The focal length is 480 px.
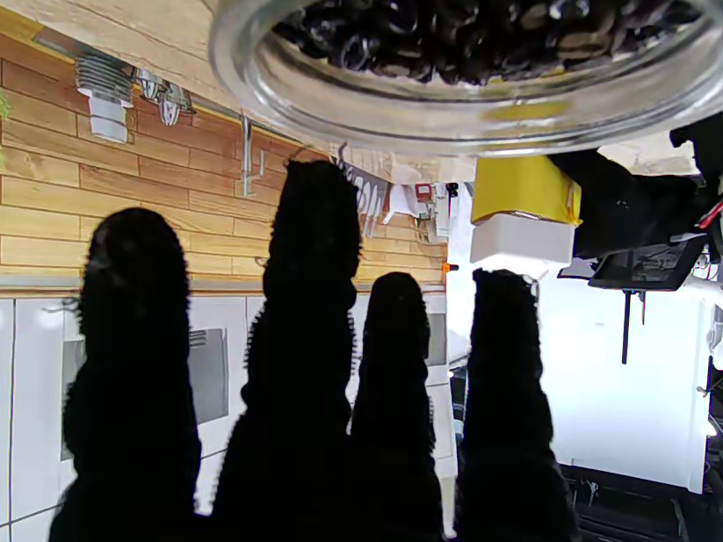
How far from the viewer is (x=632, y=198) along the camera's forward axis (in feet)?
1.098

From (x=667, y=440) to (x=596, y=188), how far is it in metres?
4.174

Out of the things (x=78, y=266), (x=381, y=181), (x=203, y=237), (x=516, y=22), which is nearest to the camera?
(x=516, y=22)

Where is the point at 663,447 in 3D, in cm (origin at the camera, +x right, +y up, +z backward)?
(233.3, -136.7, -370.0)

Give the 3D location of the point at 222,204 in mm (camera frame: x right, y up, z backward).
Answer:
(-193, 93, -666)

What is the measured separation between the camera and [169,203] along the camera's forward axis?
1.954 ft

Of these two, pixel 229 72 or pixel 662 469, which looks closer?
pixel 229 72

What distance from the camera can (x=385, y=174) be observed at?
87.1cm

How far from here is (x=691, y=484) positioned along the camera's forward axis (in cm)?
375.1

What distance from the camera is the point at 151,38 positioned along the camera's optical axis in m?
0.384

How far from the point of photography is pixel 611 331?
3.492 metres

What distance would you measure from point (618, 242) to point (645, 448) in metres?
4.230

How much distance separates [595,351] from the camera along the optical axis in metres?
3.624

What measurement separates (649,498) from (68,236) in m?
5.019

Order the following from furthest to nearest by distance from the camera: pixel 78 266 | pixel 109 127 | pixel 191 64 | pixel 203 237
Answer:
1. pixel 203 237
2. pixel 109 127
3. pixel 78 266
4. pixel 191 64

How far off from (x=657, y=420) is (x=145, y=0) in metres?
4.242

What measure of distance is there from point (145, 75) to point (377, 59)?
556 mm

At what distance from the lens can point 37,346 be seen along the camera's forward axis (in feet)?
1.492

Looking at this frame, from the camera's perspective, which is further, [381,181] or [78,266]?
[381,181]

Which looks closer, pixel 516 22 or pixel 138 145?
pixel 516 22

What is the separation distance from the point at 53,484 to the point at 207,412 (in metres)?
0.195

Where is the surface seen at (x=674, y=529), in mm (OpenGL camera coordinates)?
(2487, -2058, -3783)

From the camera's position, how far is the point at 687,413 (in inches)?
135.62
